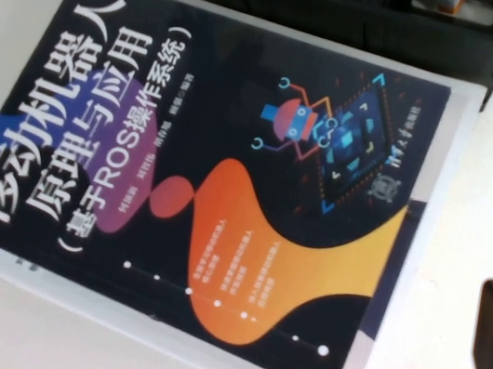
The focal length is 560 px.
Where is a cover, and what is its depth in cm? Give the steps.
Position in the image: (211, 169)
Edges: (161, 321), (255, 27)
Apparent span = √((255 - 161)² + (321 - 27)²) = 309 px
Physical span ≈ 17.4 cm
Distance from the camera = focal length · physical span / apparent span = 560 · 17.4 / 309 = 31.5 cm
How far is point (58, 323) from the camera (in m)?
0.374
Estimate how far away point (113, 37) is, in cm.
34.7
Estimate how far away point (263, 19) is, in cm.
36.1
